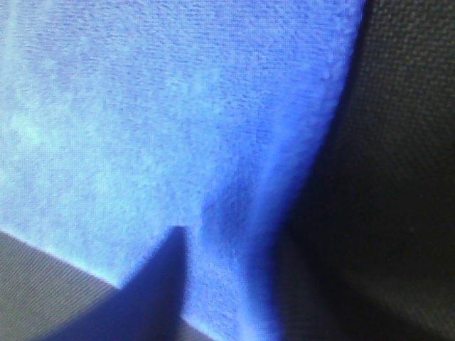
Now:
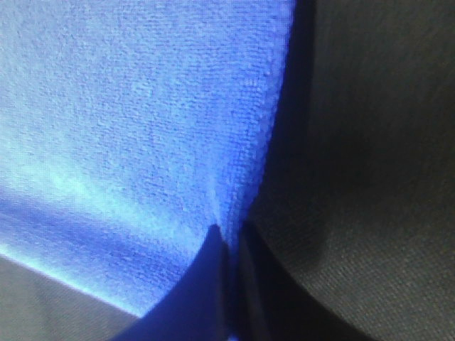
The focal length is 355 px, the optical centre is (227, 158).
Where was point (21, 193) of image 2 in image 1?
out of view
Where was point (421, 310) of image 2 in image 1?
out of view
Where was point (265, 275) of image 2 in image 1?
on the gripper
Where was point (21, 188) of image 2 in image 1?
out of view
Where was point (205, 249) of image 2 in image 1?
on the gripper
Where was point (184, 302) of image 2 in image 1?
on the gripper
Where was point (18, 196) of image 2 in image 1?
out of view
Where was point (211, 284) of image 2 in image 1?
on the gripper
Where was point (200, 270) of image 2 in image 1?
on the gripper
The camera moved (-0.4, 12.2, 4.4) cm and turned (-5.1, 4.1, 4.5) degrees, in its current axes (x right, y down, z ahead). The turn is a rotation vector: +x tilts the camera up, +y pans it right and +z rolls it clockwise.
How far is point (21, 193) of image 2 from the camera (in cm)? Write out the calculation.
Same point in image 1: out of view, so can't triangulate
Estimated depth ≈ 17.5 cm
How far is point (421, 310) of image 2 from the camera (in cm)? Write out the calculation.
Same point in image 1: out of view, so can't triangulate
Estimated depth ≈ 12.3 cm
